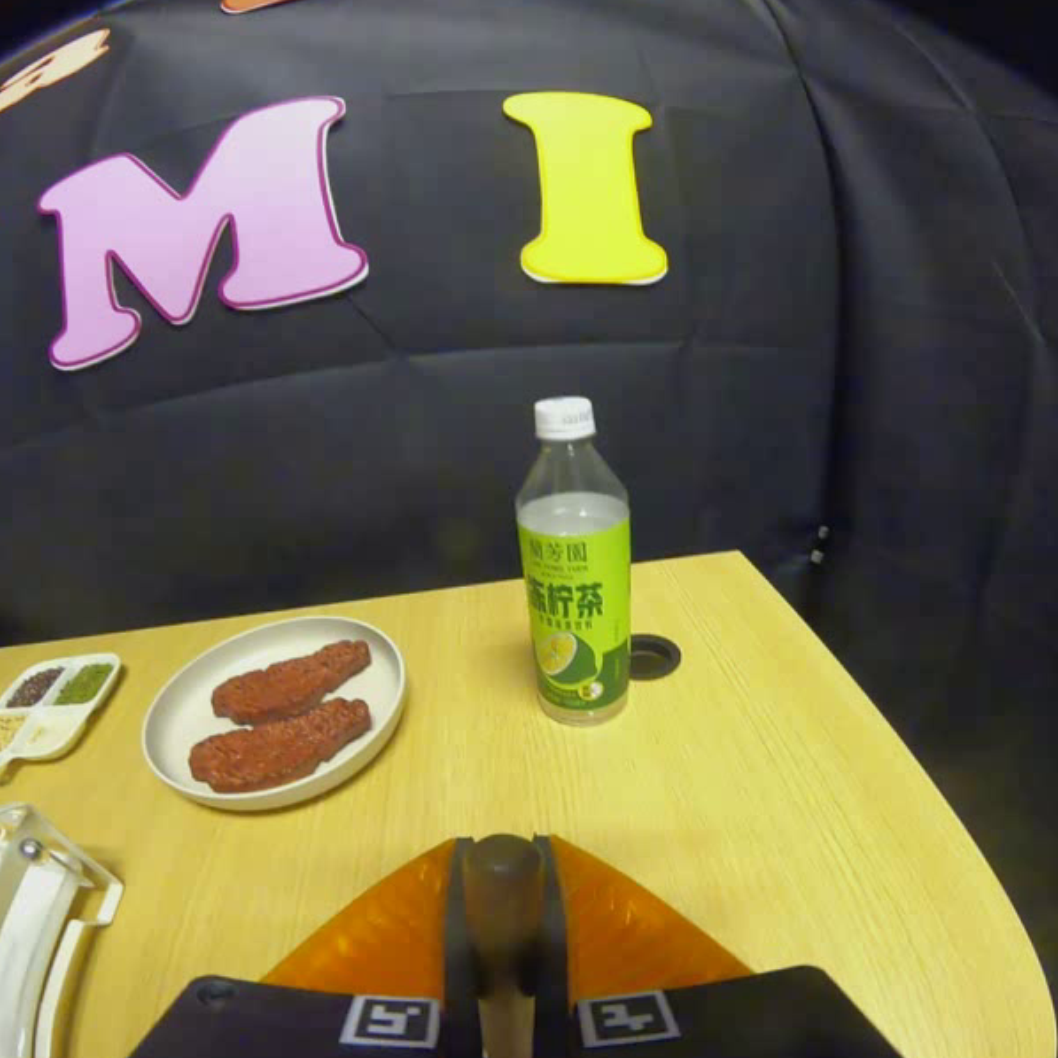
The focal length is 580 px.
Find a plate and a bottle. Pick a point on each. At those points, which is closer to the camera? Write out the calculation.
Plate: pixel (183, 723), depth: about 38.1 cm
Bottle: pixel (569, 497), depth: about 28.7 cm
Comparison: 28.7 < 38.1
Answer: bottle
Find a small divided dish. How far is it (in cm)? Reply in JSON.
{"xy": [57, 688], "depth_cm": 42.3}
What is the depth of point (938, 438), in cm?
50.4
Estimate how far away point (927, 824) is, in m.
0.229
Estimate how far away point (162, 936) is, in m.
0.225
